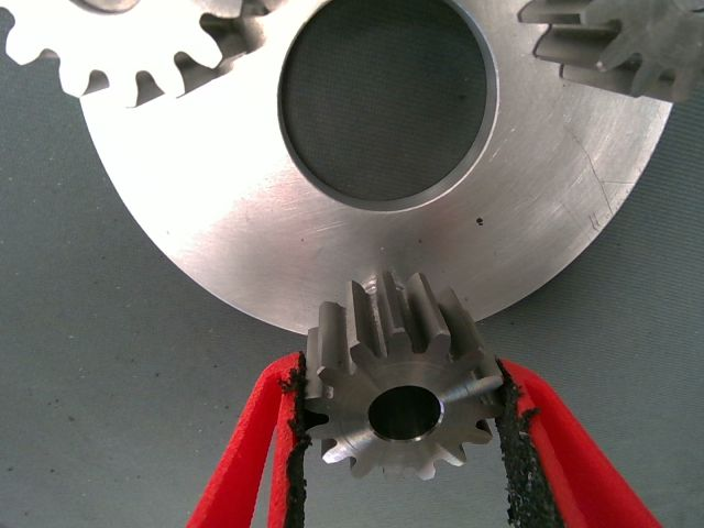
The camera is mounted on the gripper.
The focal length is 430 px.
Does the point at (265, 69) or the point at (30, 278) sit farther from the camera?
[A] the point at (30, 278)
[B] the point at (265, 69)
[A]
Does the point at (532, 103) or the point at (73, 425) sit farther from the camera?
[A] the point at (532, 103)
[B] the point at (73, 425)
[B]
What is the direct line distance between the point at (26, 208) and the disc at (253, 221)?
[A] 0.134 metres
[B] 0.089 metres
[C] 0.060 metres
[C]
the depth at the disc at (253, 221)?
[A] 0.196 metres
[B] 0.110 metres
[B]
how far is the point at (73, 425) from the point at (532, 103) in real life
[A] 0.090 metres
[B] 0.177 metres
[B]
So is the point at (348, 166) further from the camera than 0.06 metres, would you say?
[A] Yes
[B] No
[A]
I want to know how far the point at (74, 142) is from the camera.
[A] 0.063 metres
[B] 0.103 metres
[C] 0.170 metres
[B]
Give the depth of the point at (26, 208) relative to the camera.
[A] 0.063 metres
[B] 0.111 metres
[B]
